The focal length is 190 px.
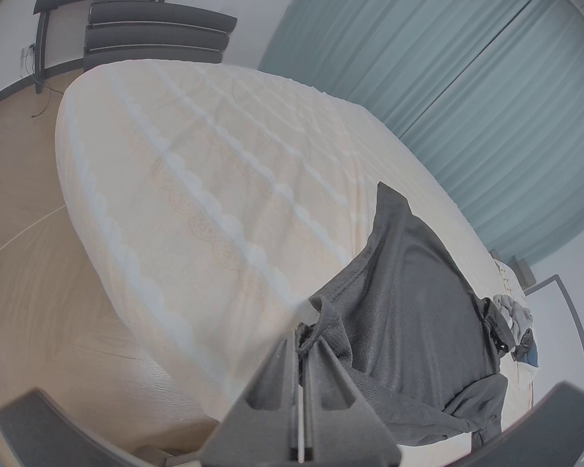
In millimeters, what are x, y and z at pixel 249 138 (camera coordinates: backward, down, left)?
(-223, -119, 54)

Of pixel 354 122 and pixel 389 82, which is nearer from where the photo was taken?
pixel 354 122

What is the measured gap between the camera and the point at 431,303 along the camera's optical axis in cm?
21.4

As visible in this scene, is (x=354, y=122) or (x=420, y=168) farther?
(x=420, y=168)

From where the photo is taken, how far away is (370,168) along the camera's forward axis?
0.366 m

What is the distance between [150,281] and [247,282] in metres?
0.065

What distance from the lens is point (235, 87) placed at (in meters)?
0.294

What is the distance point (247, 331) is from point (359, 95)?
1781 millimetres

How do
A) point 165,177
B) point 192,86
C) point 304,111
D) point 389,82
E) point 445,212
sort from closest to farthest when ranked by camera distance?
1. point 165,177
2. point 192,86
3. point 304,111
4. point 445,212
5. point 389,82

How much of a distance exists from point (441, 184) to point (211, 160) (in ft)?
5.531

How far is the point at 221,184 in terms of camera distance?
6.48 inches

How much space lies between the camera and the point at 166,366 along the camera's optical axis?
0.086 meters

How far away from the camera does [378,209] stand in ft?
0.908

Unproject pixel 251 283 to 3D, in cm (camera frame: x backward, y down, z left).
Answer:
(-13.1, 3.5, 2.9)

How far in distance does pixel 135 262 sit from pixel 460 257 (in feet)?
2.173

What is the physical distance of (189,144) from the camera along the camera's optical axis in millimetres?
171

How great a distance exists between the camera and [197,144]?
176 mm

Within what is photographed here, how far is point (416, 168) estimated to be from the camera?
74.0 centimetres

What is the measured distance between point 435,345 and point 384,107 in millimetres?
1650

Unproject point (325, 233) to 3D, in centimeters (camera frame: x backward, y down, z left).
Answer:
(-19.3, 0.0, -3.4)

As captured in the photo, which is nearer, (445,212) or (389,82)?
(445,212)

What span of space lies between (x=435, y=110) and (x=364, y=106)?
563 mm

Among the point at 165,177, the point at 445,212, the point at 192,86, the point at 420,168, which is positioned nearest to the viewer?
the point at 165,177
